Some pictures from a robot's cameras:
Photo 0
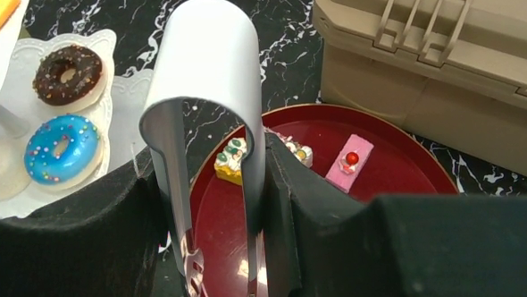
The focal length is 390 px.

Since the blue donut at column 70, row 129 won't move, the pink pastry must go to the left in the image to meet it.
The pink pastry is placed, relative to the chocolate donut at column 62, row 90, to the right in this shot.
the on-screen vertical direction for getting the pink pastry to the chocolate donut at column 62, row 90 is up
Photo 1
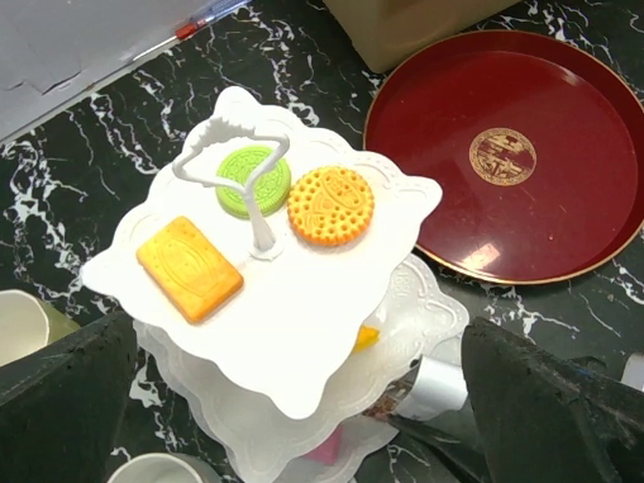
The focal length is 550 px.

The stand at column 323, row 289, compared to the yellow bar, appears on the right side in the image.
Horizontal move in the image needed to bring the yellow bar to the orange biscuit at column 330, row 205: right.
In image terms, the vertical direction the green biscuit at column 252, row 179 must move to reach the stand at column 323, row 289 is down.
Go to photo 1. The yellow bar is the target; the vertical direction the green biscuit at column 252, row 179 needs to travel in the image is down.
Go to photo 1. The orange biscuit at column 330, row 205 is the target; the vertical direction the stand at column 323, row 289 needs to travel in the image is up.
